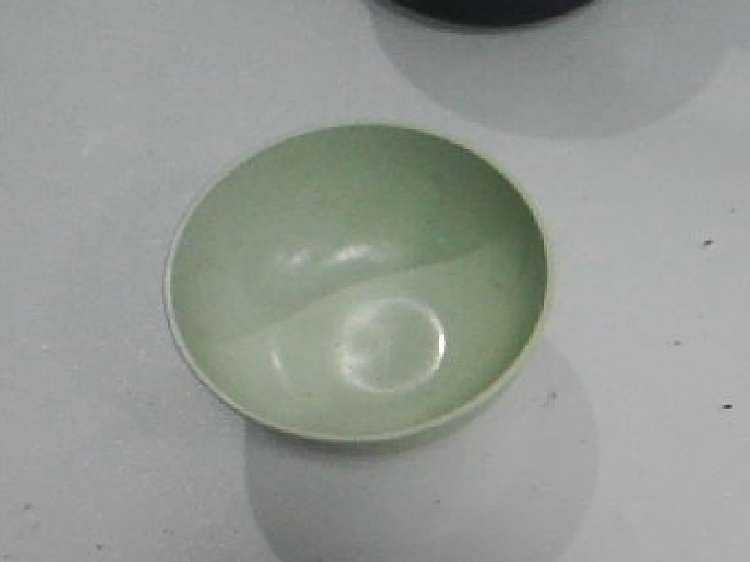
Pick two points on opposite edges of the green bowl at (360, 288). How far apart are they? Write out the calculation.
True size ≈ 13.5 cm
Edges: (166, 285), (548, 285)
Size in pixels = 548 - 166 = 382 px
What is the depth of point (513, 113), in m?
0.430
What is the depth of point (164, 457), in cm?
34.8
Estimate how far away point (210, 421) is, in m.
0.356
